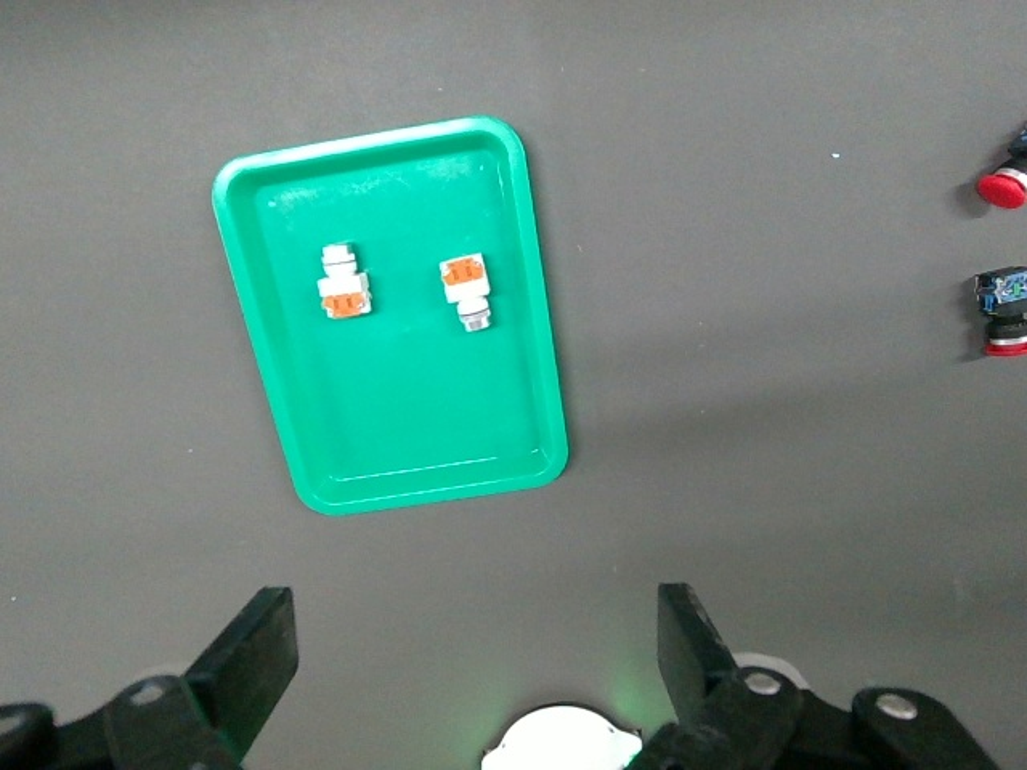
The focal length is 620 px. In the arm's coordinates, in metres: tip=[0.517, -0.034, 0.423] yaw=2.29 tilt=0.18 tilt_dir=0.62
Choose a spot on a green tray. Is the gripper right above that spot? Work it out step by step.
Green tray: pixel (401, 408)
Where the gripper would land: (514, 336)
Error right in the image ≈ -0.110 m
Error up in the image ≈ -0.068 m
Image right, in the arm's axes = (cos(yaw), sin(yaw)) = (cos(2.29), sin(2.29)) = (-0.659, 0.752)
Image up, in the arm's axes = (-sin(yaw), cos(yaw)) = (-0.752, -0.659)
Move = error right × image right + error up × image up = -0.110 × (-0.659, 0.752) + (-0.068) × (-0.752, -0.659) = (0.124, -0.038) m
Target = tip + move = (0.517, -0.034) + (0.124, -0.038) = (0.641, -0.072) m
Length of the move = √(0.124² + (-0.038)²) = 0.130 m
Lined up (within 0.02 m)? 0.130 ≥ 0.02, so no
